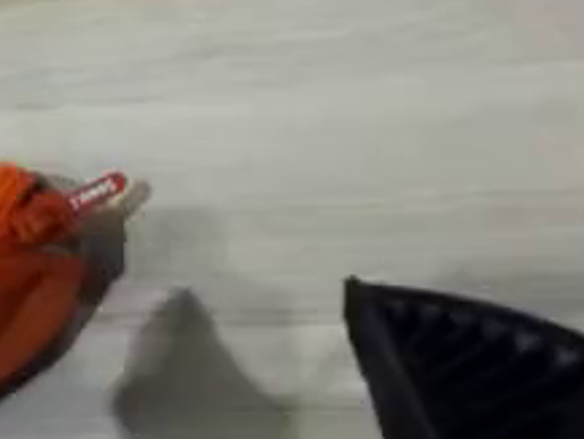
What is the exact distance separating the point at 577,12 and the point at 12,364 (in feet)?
0.80

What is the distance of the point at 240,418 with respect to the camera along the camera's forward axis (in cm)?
36.8

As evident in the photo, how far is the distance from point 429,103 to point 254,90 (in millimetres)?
65

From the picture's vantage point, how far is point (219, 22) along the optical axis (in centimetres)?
39.1

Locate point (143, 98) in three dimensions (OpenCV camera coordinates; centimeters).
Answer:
(-5.9, -4.8, 38.9)

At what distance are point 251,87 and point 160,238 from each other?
0.225 feet

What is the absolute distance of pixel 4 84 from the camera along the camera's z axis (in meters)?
0.39

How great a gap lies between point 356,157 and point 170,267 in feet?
0.27

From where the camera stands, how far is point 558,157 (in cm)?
37.6

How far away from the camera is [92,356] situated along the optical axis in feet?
1.23

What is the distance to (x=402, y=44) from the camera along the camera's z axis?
0.39 metres

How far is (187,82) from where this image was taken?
38.8 cm

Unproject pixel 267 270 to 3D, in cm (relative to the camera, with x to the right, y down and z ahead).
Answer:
(-1.0, 1.9, 37.5)

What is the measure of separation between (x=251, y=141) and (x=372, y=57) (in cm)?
5.5

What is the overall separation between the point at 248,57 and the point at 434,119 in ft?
0.24

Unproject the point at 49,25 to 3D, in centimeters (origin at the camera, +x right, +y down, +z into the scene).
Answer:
(-9.9, -8.0, 39.5)

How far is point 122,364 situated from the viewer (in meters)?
0.37

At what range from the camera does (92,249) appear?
0.38 m
